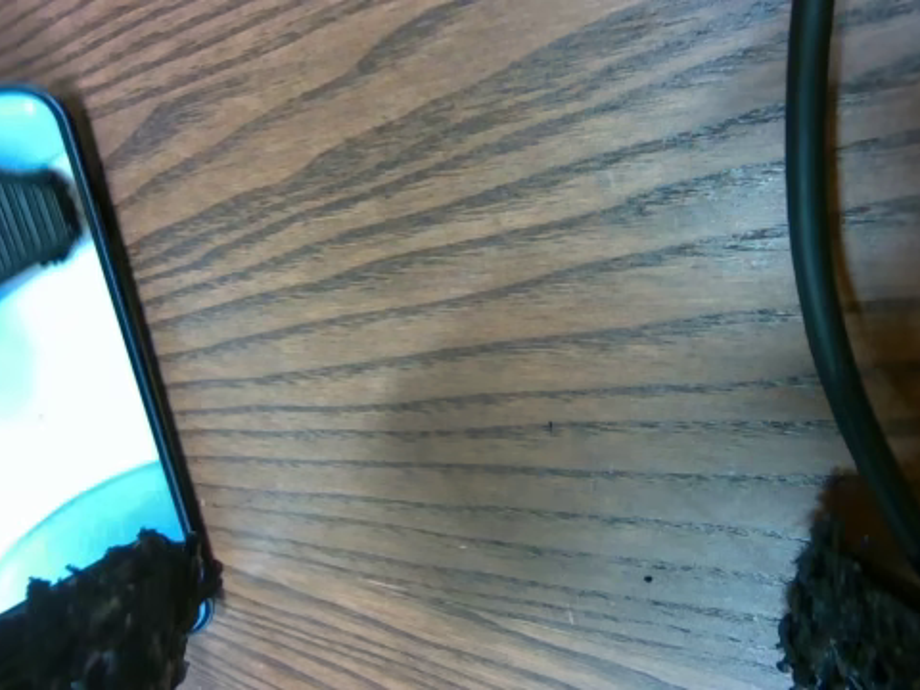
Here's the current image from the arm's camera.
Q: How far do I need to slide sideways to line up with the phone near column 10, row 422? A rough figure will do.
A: 0.13 m to the left, roughly.
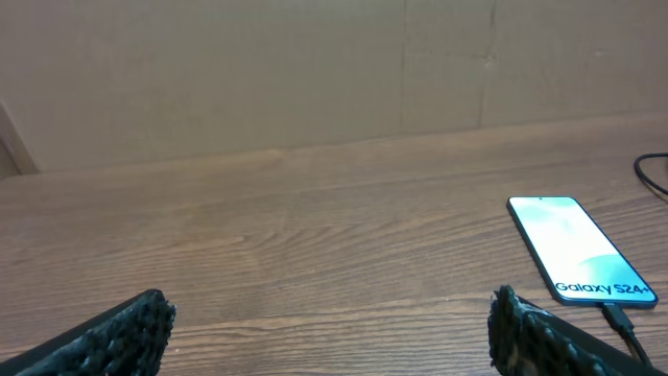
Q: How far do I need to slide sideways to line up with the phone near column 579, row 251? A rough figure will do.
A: 0.24 m to the right, roughly.
